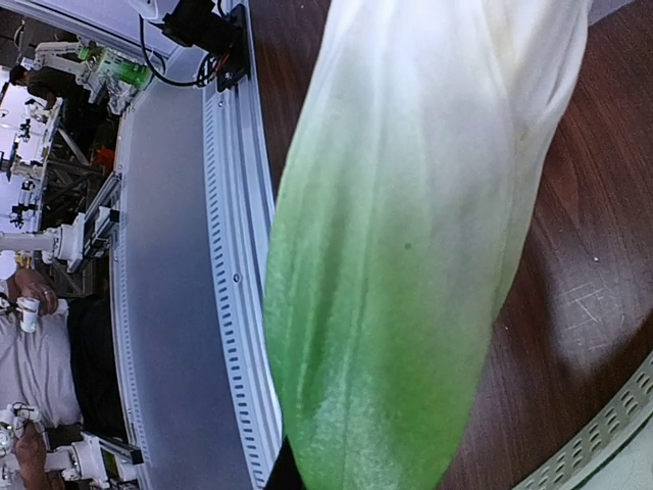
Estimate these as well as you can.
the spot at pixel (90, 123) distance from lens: 326.0 centimeters
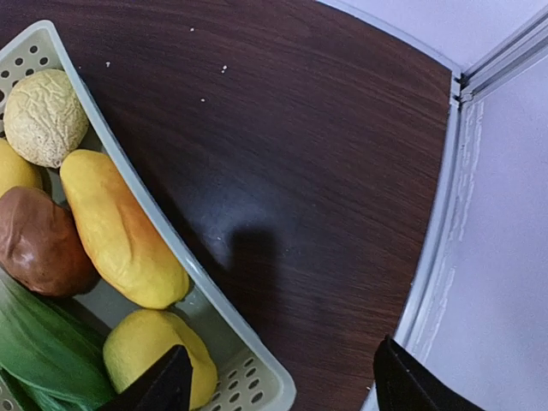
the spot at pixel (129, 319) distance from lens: 14.5 centimeters
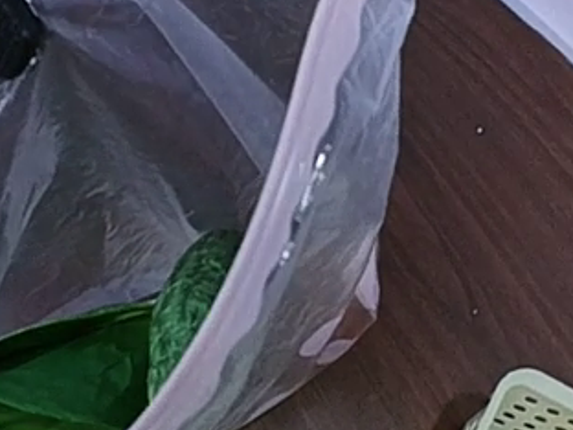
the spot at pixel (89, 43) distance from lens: 13.9 centimeters
